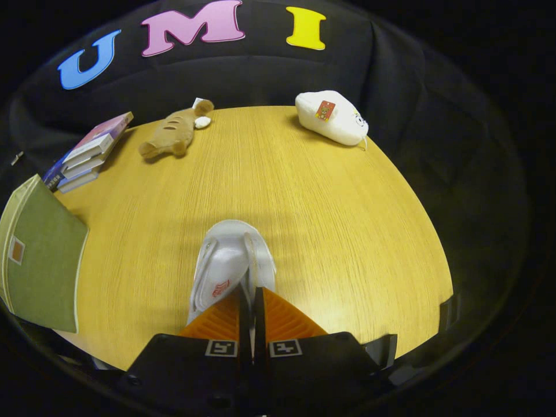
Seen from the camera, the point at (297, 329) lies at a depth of 81 mm.
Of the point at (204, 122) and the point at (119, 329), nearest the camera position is the point at (119, 329).
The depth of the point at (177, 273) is 199 mm.
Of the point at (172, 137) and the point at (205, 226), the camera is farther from the point at (172, 137).
